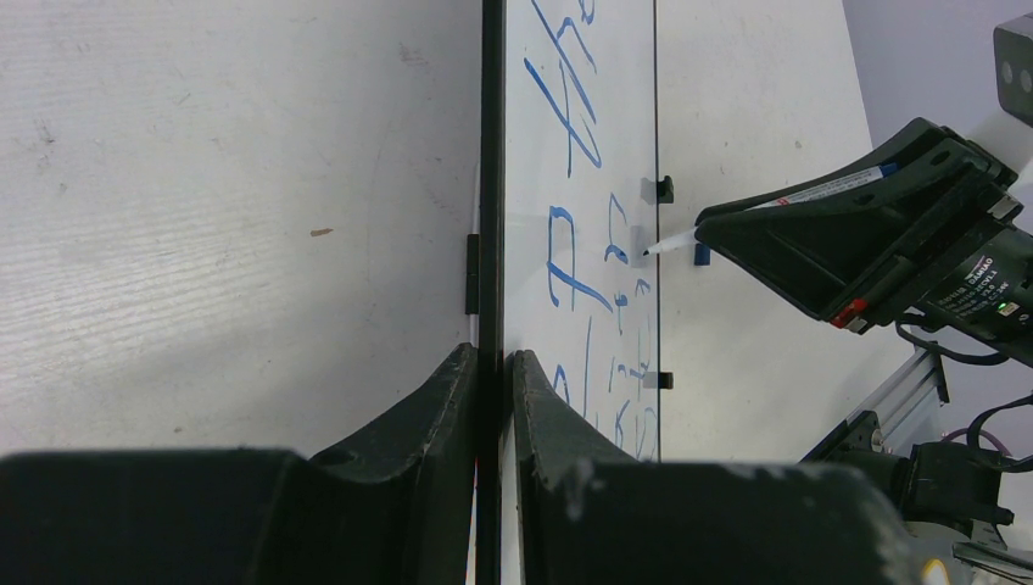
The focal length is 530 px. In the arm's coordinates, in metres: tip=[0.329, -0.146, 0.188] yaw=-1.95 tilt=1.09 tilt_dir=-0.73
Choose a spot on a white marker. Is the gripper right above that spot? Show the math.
White marker: pixel (870, 176)
Going straight down, the gripper lands at: (332, 354)
Error right in the image ≈ 0.212 m
Error up in the image ≈ 0.093 m
Image right, in the arm's axes = (cos(yaw), sin(yaw)) = (cos(-1.95), sin(-1.95)) = (-0.370, -0.929)
Image up, in the arm's axes = (-sin(yaw), cos(yaw)) = (0.929, -0.370)
Move = error right × image right + error up × image up = 0.212 × (-0.370, -0.929) + 0.093 × (0.929, -0.370) = (0.008, -0.231) m
New position = tip + move = (0.329, -0.146) + (0.008, -0.231) = (0.337, -0.377) m
Length of the move = √(0.008² + (-0.231)²) = 0.231 m
Lined up (within 0.02 m)? 0.231 ≥ 0.02, so no
